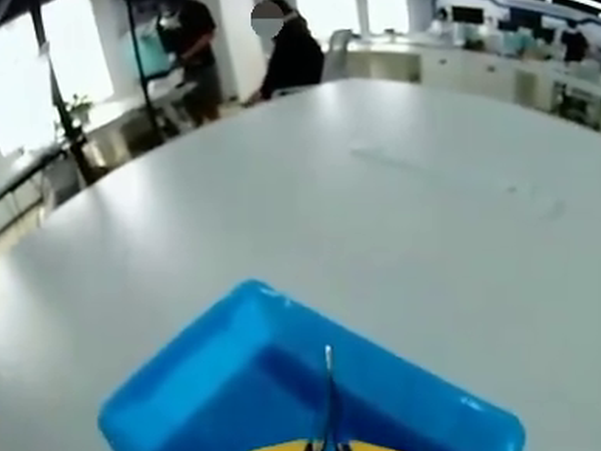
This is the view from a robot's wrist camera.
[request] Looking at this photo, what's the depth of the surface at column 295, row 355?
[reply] about 189 mm
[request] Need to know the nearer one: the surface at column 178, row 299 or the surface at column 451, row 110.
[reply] the surface at column 178, row 299
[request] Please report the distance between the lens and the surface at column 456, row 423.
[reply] about 117 mm
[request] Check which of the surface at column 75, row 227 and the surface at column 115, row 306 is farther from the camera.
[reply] the surface at column 75, row 227
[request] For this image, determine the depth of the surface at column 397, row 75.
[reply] about 2861 mm
